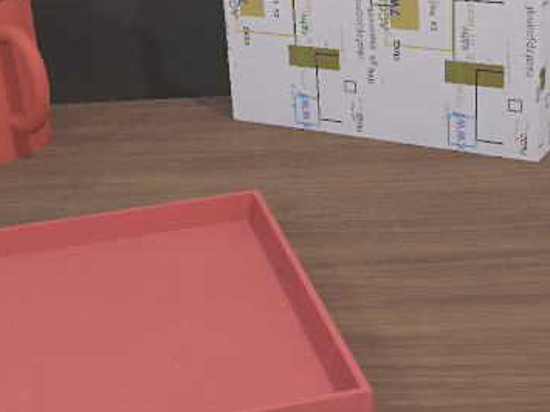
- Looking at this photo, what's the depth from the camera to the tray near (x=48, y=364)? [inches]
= 18.2
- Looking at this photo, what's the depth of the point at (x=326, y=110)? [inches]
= 27.2
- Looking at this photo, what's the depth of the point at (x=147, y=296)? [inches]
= 20.1
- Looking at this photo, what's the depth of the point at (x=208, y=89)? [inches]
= 32.5
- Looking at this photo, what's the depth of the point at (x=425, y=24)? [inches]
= 24.9
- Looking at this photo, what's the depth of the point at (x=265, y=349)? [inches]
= 18.2
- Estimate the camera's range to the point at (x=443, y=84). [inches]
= 25.3
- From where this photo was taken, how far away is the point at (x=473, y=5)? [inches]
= 24.2
